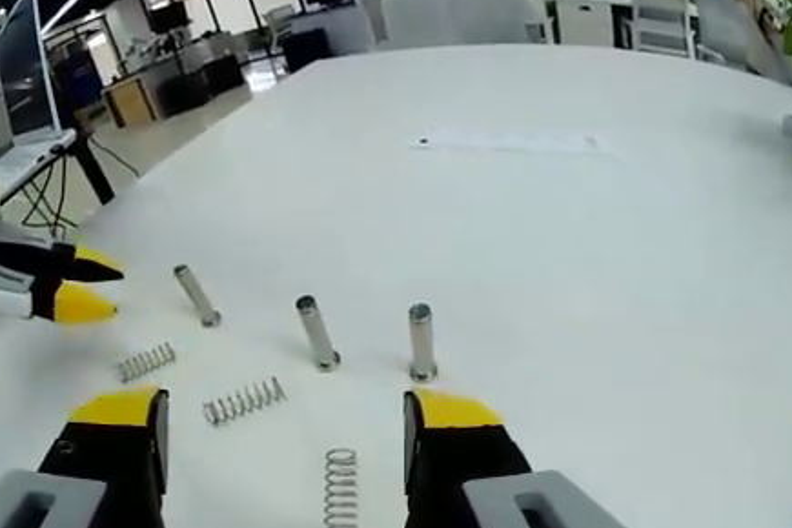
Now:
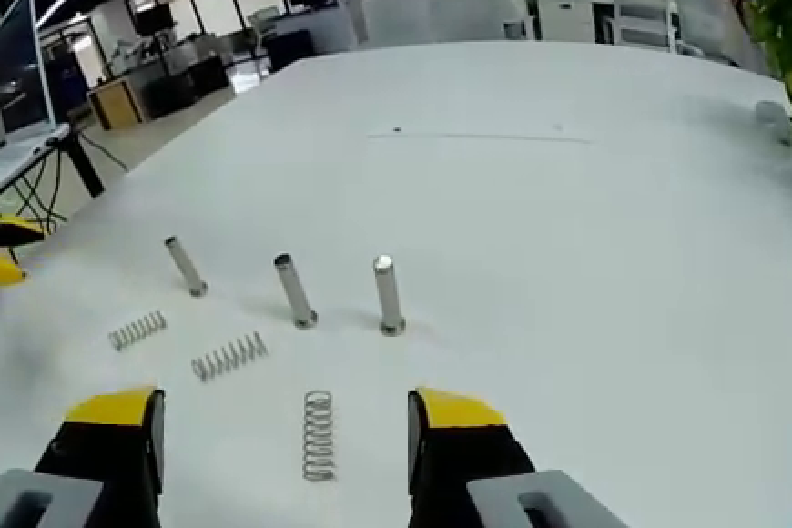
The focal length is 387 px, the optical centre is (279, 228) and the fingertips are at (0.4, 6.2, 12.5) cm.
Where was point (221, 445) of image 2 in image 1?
[234, 492]
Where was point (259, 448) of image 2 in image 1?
[275, 499]
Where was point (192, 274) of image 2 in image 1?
[204, 303]
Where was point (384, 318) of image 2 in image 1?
[415, 364]
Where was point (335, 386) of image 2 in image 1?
[359, 442]
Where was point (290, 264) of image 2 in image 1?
[313, 307]
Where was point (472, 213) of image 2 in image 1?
[505, 241]
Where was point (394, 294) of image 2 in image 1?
[428, 340]
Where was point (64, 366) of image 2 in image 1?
[68, 391]
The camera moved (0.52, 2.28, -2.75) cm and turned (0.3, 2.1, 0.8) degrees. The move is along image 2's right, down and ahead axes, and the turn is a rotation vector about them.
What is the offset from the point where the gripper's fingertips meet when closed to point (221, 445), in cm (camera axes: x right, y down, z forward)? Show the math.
Same point in image 1: (234, 492)
Lens distortion: too large to triangulate
Depth by eye ≈ 20.3 cm
Right of the camera ≈ -3.5 cm
Down from the camera ≈ 12.9 cm
Offset = (right, down, depth) − fingertips = (-3.5, 12.9, 20.3) − (0.4, 6.2, 12.5) = (-3.9, 6.7, 7.8) cm
If I closed now, would that point be between the fingertips? no
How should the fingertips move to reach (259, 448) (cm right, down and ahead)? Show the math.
Same point in image 1: (275, 499)
Lens distortion: too large to triangulate
Depth by eye ≈ 19.5 cm
Right of the camera ≈ -1.1 cm
Down from the camera ≈ 12.6 cm
Offset = (right, down, depth) − fingertips = (-1.1, 12.6, 19.5) − (0.4, 6.2, 12.5) = (-1.5, 6.4, 7.0) cm
If I closed now, would that point be between the fingertips? no
